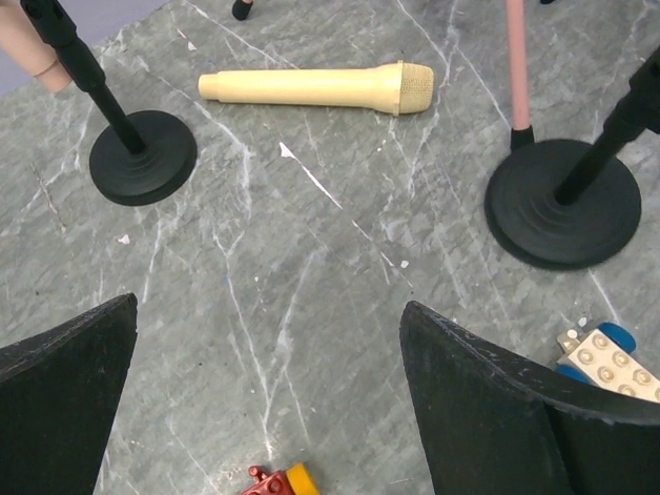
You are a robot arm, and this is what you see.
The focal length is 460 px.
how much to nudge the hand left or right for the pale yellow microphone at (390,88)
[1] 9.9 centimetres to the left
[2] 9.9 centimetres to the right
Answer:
2
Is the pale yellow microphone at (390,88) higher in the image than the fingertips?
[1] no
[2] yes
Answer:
2
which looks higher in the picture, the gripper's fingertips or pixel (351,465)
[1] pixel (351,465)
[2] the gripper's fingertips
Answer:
2
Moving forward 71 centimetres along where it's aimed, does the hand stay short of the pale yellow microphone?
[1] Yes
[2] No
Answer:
2
